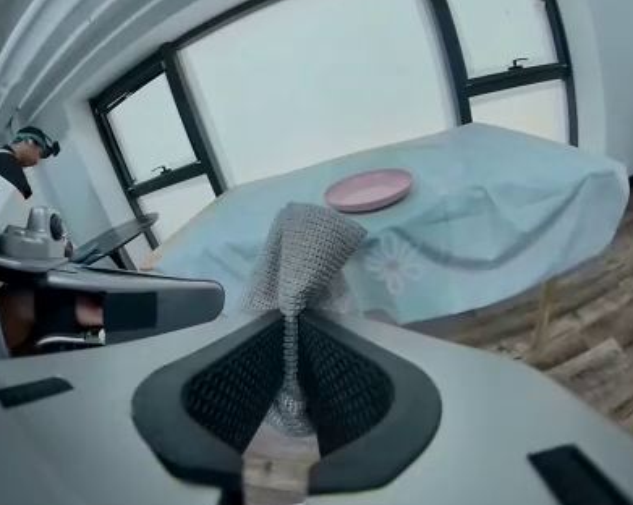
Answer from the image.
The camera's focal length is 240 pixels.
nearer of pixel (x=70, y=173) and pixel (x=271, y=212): pixel (x=271, y=212)
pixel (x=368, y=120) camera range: 129.5 centimetres
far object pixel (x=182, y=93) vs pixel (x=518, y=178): pixel (x=182, y=93)
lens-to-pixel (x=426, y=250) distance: 52.5 centimetres
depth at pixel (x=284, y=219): 11.5 centimetres
